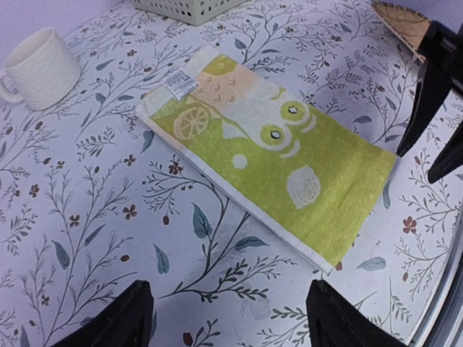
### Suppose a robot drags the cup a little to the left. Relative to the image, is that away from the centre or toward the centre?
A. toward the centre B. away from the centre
B

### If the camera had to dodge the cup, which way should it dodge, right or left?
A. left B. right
B

